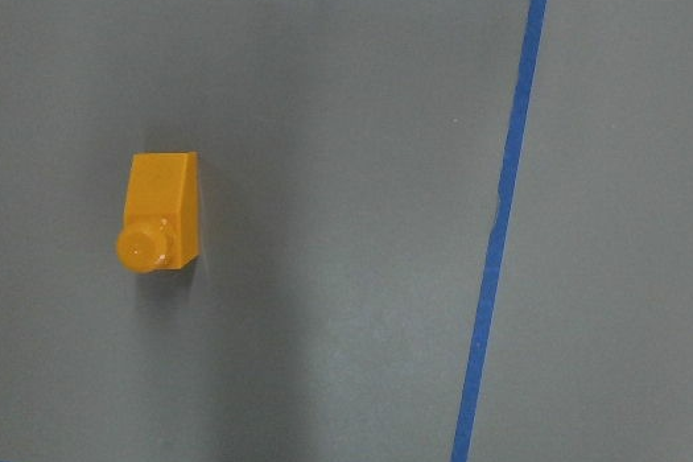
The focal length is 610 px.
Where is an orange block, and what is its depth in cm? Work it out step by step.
Pixel: (157, 238)
Endpoints: (124, 213), (196, 212)
Size in pixels = √((196 - 124)² + (213 - 212)²) = 72 px
Real size ≈ 4.1 cm
Depth = focal length × real size / size in pixels = 610 × 4.1 / 72 = 34.7 cm
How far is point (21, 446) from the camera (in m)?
0.377
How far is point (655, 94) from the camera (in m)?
0.378
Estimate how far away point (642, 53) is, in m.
0.377
